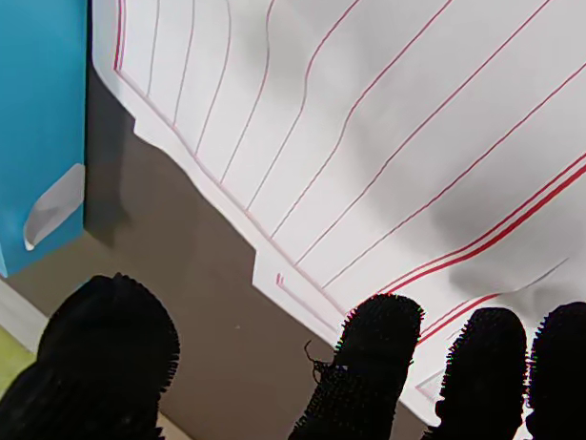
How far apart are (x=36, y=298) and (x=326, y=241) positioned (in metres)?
0.449

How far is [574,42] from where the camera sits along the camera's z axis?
11.8 cm

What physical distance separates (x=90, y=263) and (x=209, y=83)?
24.8 cm

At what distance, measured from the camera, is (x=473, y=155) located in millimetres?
151

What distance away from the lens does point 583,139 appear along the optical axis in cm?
12.7

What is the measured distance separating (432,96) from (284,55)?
5.6 cm

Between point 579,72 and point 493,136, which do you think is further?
point 493,136

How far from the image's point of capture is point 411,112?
15.9 centimetres

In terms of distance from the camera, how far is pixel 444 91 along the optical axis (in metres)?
0.148

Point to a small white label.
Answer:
(53, 203)

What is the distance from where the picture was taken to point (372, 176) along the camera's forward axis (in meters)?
0.182

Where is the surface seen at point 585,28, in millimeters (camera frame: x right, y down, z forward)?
(67, -44, 115)

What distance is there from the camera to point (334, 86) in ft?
0.571

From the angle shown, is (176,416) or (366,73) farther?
(176,416)

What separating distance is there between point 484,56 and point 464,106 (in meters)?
0.015

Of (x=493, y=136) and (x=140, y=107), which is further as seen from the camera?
(x=140, y=107)

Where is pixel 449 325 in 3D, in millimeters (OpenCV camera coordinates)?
(61, 41, 194)

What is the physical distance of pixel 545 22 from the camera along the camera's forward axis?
0.121m
